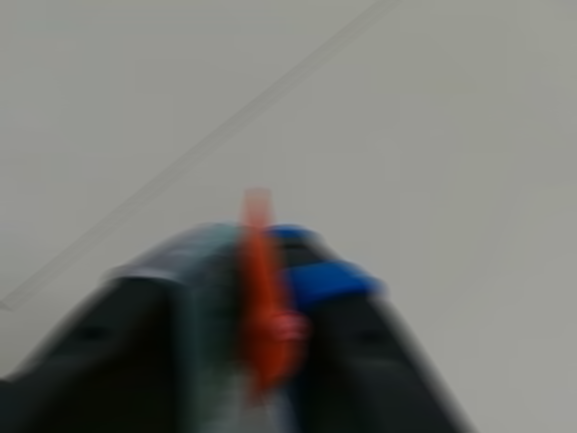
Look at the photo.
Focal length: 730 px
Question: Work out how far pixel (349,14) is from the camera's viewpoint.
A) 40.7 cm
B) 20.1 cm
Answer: A

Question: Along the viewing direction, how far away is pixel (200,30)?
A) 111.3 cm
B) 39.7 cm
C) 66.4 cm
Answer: B

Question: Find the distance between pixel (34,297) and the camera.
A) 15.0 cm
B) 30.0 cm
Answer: B

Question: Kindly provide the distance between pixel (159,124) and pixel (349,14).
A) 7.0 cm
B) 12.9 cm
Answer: B

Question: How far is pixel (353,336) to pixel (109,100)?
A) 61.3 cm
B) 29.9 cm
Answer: B

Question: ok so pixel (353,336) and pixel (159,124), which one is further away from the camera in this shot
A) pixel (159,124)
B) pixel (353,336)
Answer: A

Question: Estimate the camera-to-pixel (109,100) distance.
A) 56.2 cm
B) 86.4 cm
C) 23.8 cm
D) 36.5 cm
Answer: D

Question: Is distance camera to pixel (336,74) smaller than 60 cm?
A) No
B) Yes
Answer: B

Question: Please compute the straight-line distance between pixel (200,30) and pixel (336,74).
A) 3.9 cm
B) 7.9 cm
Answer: B

